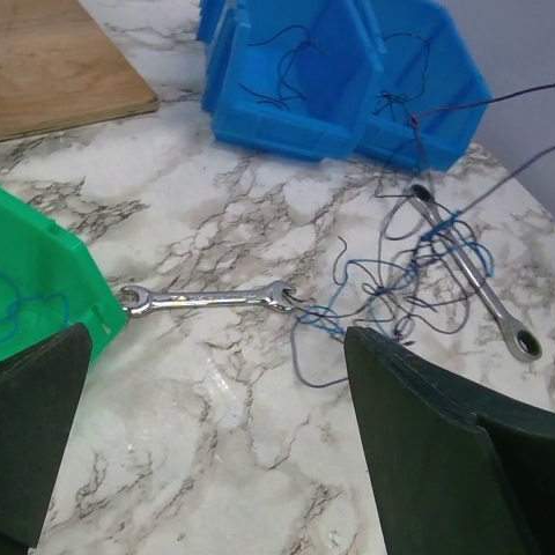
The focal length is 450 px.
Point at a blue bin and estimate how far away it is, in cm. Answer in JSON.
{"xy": [294, 69], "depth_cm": 57.9}
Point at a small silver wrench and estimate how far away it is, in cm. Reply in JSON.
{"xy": [271, 297], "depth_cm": 37.8}
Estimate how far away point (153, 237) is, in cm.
37.3
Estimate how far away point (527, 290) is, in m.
0.526
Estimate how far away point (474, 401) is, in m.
0.085
